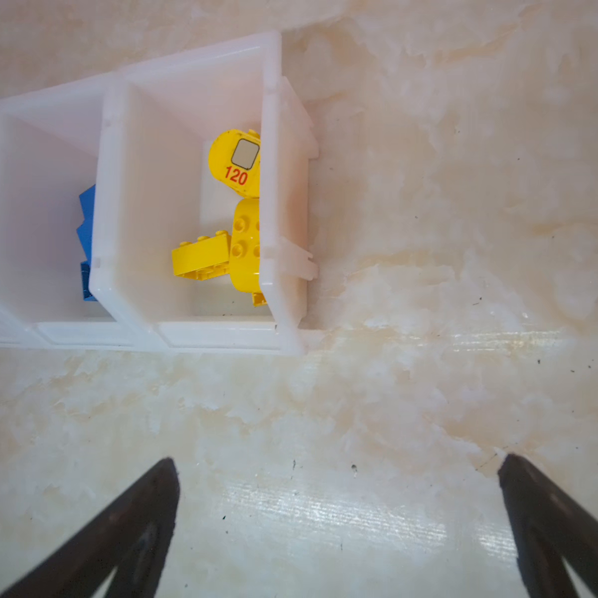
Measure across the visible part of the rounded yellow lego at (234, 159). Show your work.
True size ~ 4.2 cm
Opposite edges: (233, 188), (236, 129)
Size in pixels = sqrt((236 - 233)**2 + (188 - 129)**2) = 59 px
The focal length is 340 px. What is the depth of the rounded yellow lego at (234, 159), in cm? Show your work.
Depth = focal length * true size / size in pixels = 340 * 4.2 / 59 = 24.2 cm
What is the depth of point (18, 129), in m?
0.263
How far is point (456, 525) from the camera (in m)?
0.214
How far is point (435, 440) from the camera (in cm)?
22.3
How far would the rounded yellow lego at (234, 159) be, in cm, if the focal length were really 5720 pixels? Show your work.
Depth = focal length * true size / size in pixels = 5720 * 4.2 / 59 = 407.2 cm
